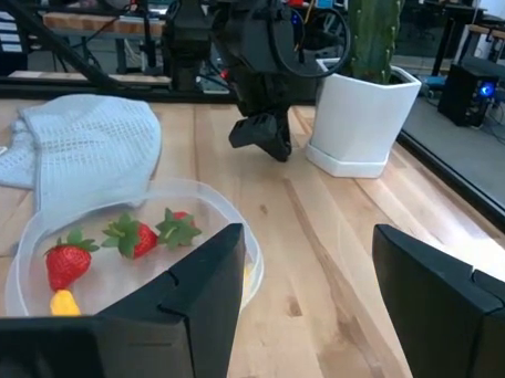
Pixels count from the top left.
Of the elongated yellow fruit @ (62, 304) and the white pot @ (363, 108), the manipulator's fingertips sit nearer to the elongated yellow fruit.
Horizontally, the strawberry @ (68, 261) is offset from the gripper to the left.
To aim directly at the strawberry @ (68, 261), the end effector must shift, in its own camera frame, down.
For the fingertips to be even with the strawberry @ (68, 261), the arm must advance 139 mm.
